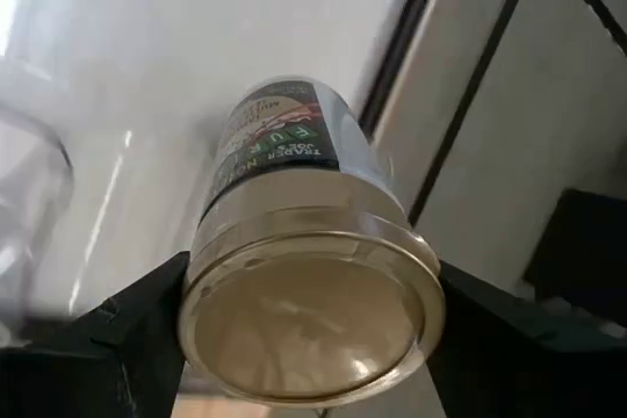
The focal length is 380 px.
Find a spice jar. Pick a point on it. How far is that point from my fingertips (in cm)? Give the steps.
Where the fingertips would meet: pixel (307, 272), depth: about 10.9 cm
Spice jar: pixel (302, 251), depth: about 7.7 cm
Forward = object depth - fingertip depth = 7.7 - 10.9 = -3.2 cm
Right of the fingertips: about -0.4 cm
Down from the fingertips: about -1.0 cm
Distance = sqrt(forward^2 + right^2 + down^2) = sqrt((-3.2)^2 + (-0.4)^2 + (-1.0)^2) = 3.4 cm
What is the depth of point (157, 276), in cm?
8.6
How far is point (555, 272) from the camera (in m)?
2.431
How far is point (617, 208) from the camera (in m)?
2.401
